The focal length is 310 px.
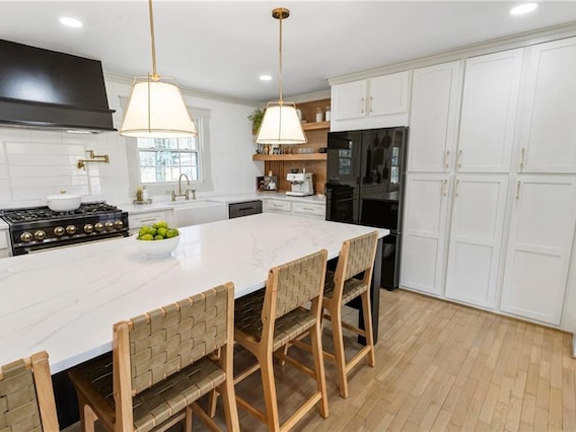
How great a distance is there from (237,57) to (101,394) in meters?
2.74

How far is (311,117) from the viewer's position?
14.7 ft

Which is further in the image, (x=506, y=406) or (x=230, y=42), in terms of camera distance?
(x=230, y=42)

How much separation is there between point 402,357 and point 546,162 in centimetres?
189

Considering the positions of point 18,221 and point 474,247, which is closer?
point 18,221

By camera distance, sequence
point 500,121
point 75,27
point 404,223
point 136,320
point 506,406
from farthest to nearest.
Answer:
1. point 404,223
2. point 500,121
3. point 75,27
4. point 506,406
5. point 136,320

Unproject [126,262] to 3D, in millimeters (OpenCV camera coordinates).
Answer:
(-815, 232, 1515)

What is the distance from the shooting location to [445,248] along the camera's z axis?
303 cm

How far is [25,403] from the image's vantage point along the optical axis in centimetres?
68

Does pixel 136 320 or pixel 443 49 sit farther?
pixel 443 49

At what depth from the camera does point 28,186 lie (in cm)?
278

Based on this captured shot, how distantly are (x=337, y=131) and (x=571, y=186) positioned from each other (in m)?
2.10

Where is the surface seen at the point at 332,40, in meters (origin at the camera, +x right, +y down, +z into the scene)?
(0.35, -1.41, 2.47)

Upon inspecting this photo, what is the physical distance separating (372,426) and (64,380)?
157 centimetres

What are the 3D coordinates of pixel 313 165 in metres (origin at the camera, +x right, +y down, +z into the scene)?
(0.38, -0.74, 4.54)

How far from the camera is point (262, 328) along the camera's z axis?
146cm

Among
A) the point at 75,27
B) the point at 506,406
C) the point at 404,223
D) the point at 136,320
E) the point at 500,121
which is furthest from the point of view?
the point at 404,223

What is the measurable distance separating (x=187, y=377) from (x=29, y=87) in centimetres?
265

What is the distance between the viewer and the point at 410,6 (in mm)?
1984

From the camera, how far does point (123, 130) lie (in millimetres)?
1335

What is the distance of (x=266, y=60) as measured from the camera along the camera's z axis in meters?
2.91

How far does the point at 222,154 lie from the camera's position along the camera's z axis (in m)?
4.46

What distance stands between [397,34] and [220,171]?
2857mm
